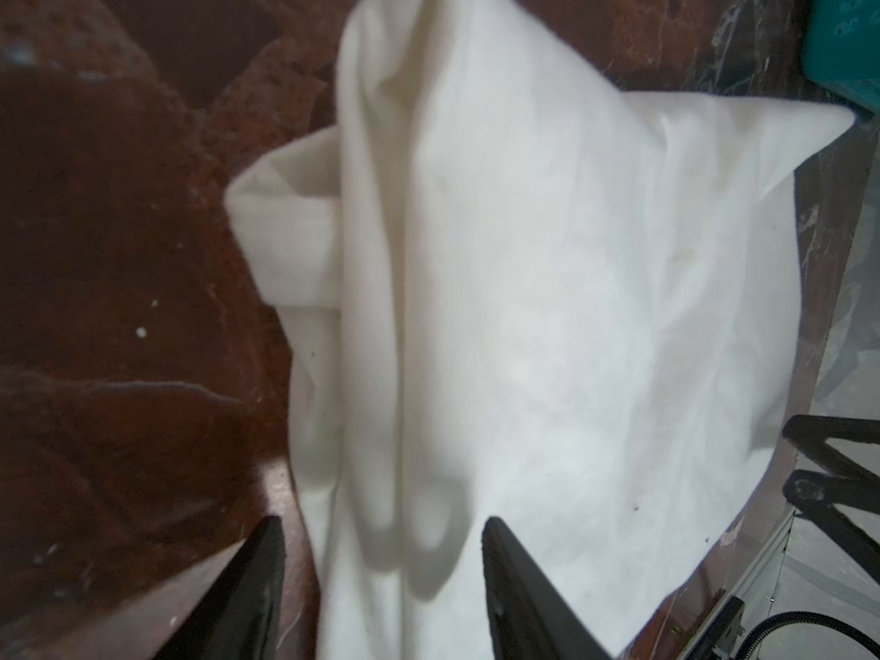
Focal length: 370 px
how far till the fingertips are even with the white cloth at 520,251 1 in
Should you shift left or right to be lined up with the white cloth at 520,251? right
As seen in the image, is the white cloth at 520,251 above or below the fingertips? above
